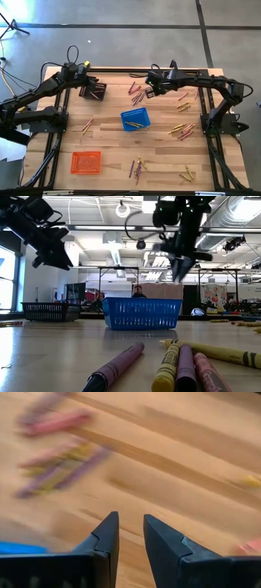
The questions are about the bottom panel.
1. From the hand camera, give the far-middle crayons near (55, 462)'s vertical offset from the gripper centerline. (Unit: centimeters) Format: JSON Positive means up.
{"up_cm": 0.9}
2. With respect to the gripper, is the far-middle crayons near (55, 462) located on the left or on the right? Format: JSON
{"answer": "left"}
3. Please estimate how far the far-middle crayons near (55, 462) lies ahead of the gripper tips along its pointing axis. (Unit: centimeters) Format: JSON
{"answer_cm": 12.8}
